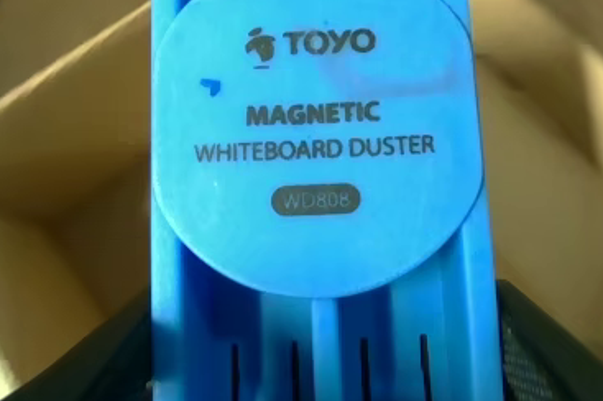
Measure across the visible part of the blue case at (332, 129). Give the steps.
Physical span: about 4.7 cm
Opposite edges: (153, 129), (478, 129)
Apparent span = 478 - 153 = 325 px
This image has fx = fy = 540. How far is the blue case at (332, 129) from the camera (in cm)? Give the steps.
Distance from the camera = focal length * physical span / apparent span = 540 * 4.7 / 325 = 7.8 cm
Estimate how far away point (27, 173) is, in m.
0.23
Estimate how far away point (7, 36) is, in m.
0.31
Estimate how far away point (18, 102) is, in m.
0.19
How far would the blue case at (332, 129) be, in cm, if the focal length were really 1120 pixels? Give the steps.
Distance from the camera = focal length * physical span / apparent span = 1120 * 4.7 / 325 = 16.2 cm
